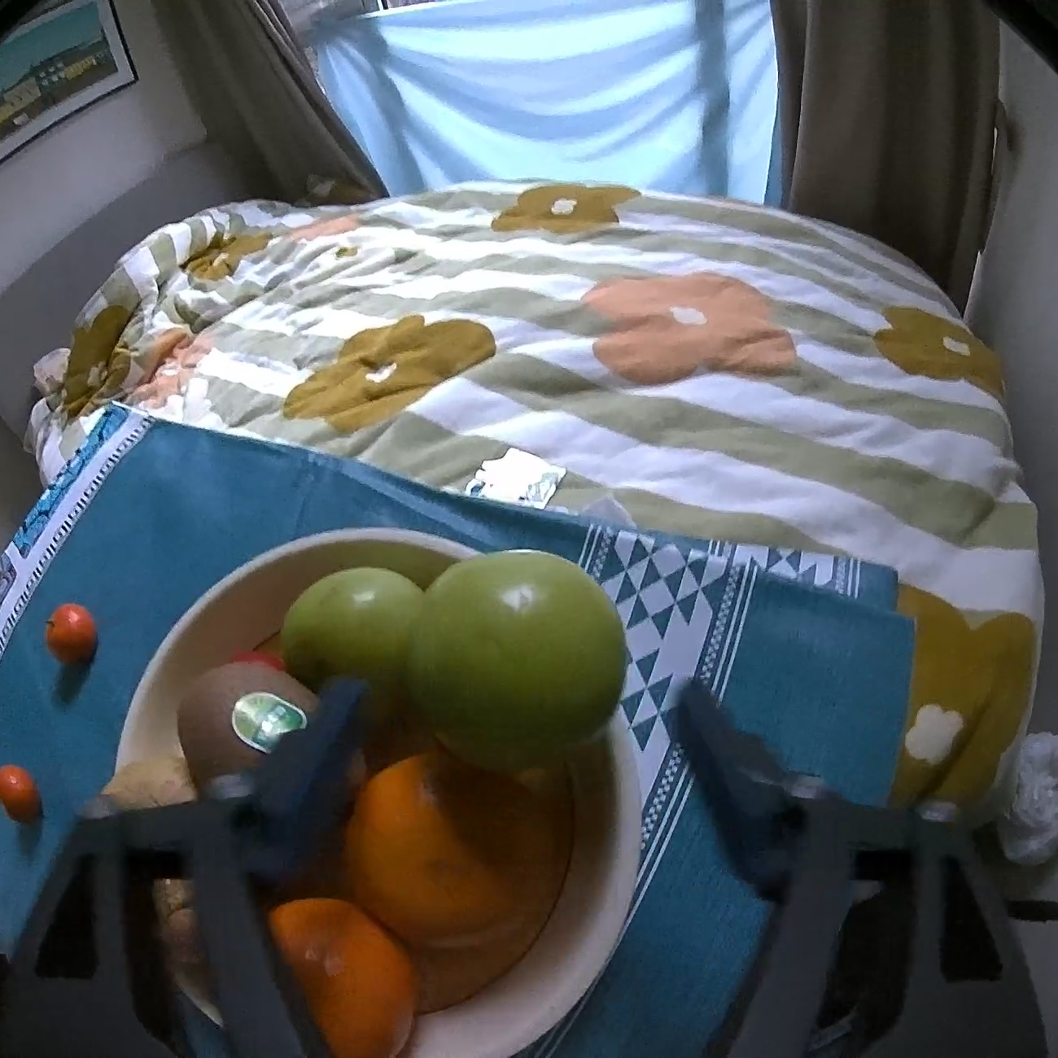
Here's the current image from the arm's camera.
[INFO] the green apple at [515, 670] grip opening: 4.3 cm
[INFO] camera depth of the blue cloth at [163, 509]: 27.1 cm
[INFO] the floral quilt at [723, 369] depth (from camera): 51.2 cm
